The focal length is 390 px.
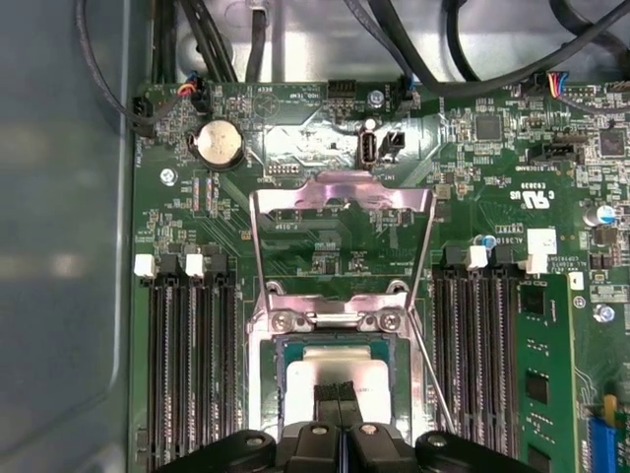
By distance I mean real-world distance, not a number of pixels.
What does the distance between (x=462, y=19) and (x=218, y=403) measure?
219 mm

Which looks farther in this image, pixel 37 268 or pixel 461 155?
pixel 461 155

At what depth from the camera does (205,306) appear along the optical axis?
168mm

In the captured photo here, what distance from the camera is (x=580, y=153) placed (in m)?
0.18

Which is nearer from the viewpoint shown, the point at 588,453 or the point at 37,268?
the point at 37,268

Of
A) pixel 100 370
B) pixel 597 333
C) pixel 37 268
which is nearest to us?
pixel 37 268

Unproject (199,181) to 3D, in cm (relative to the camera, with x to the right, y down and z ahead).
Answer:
(-5.1, -2.7, 17.6)

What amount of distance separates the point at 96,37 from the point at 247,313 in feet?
0.41

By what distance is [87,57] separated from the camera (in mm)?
138

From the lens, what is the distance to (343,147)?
17.8cm

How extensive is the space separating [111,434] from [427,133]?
18.8 cm

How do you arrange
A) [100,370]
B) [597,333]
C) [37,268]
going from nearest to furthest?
1. [37,268]
2. [100,370]
3. [597,333]

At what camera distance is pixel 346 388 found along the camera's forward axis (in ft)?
0.50

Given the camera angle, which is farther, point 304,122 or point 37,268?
point 304,122

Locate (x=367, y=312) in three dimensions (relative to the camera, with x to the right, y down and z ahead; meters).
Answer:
(0.023, 0.031, 0.168)

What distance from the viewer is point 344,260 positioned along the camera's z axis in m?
0.17

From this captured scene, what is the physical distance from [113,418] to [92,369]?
2.8 cm

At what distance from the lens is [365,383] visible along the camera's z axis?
0.526ft

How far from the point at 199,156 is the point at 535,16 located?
0.601 feet

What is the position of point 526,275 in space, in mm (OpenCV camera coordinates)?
(88, 14, 160)

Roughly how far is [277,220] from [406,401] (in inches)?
3.80

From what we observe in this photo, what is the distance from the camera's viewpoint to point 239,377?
0.553 ft

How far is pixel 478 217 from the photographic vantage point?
0.18 m
